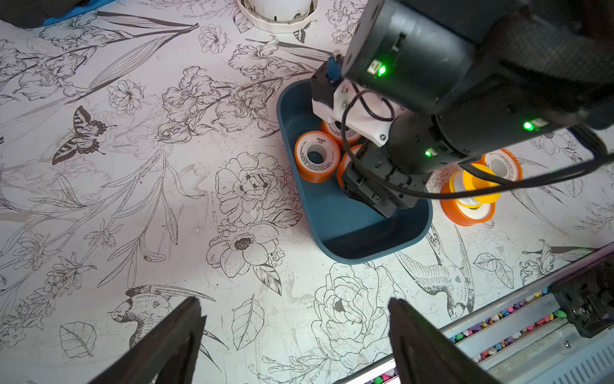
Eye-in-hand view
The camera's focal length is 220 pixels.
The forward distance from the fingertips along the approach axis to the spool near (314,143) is 10 in.
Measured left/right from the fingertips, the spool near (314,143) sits 1 in right.
